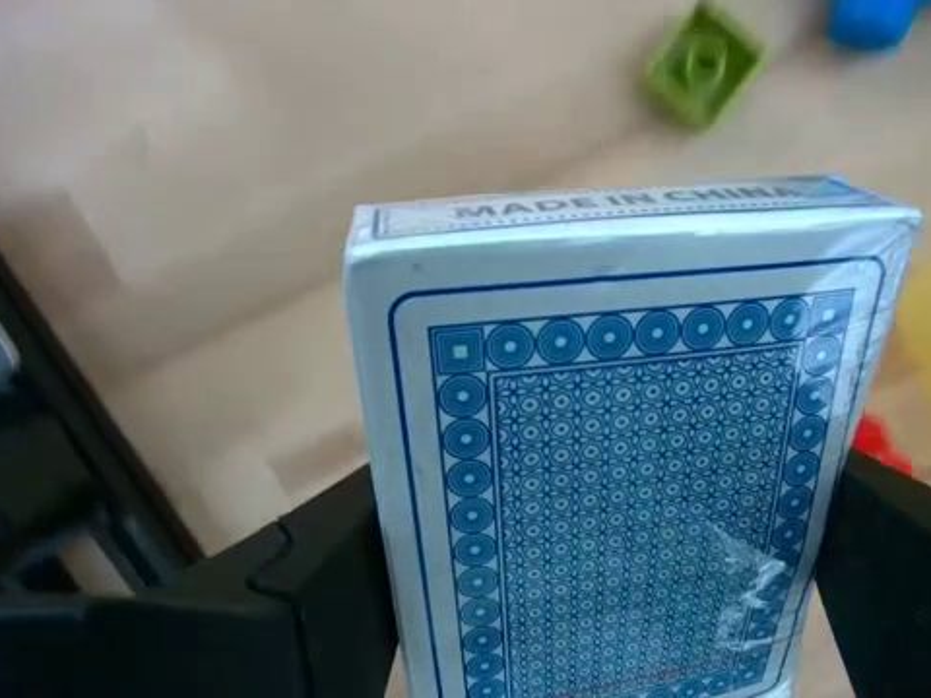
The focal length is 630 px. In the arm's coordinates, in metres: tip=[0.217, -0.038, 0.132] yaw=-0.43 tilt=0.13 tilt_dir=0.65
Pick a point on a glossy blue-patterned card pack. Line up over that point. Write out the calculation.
Glossy blue-patterned card pack: pixel (627, 437)
Spot straight below the gripper: (602, 464)
Offset right in the image ≈ -0.002 m
Offset up in the image ≈ 0.016 m
Image right, in the arm's axes = (cos(yaw), sin(yaw)) = (cos(-0.43), sin(-0.43)) = (0.909, -0.417)
Image up, in the arm's axes = (-sin(yaw), cos(yaw)) = (0.417, 0.909)
Move = offset right * image right + offset up * image up = -0.002 * (0.909, -0.417) + 0.016 * (0.417, 0.909) = (0.005, 0.015) m
Goal = tip + move = (0.217, -0.038) + (0.005, 0.015) = (0.222, -0.023) m
Length of the move = sqrt(0.005^2 + 0.015^2) = 0.016 m
Already lined up (within 0.02 m)? 0.016 < 0.02, so yes
